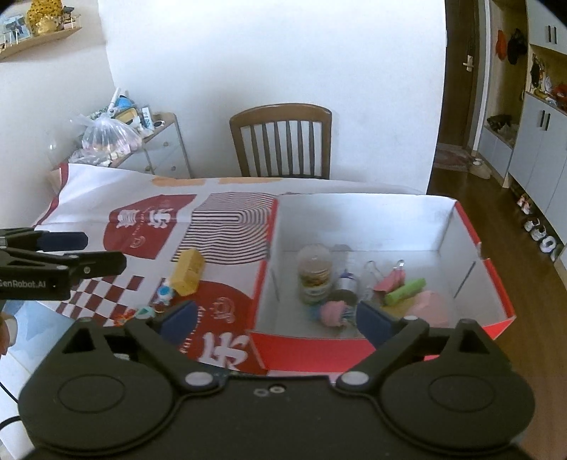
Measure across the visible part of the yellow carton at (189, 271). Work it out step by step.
Real size ≈ 4.4 cm
Edges: (175, 266), (201, 277)
Size in the image = sqrt((201 - 175)^2 + (277 - 266)^2) = 28 px
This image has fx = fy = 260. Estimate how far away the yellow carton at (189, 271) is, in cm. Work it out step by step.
Depth = focal length * real size / size in the image = 260 * 4.4 / 28 = 40.9 cm
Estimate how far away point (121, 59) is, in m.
0.95
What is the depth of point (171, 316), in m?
0.10
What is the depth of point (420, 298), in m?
0.31
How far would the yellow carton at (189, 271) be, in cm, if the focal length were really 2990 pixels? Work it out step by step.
Depth = focal length * real size / size in the image = 2990 * 4.4 / 28 = 469.9 cm
